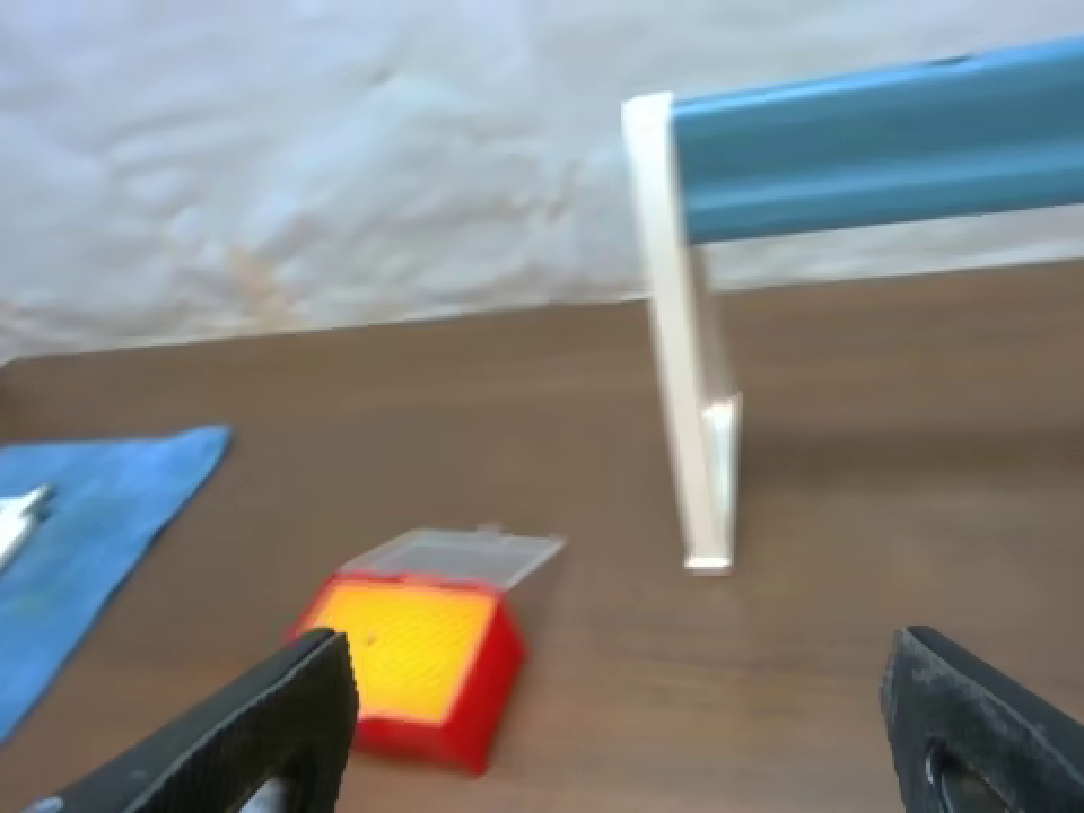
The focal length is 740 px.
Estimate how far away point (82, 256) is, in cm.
84.8
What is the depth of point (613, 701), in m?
0.42
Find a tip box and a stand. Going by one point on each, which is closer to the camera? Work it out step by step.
Tip box: pixel (414, 644), depth ≈ 41.7 cm
Stand: pixel (985, 136), depth ≈ 33.5 cm
Comparison: 33.5 < 41.7
Closer: stand
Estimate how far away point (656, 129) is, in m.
0.36
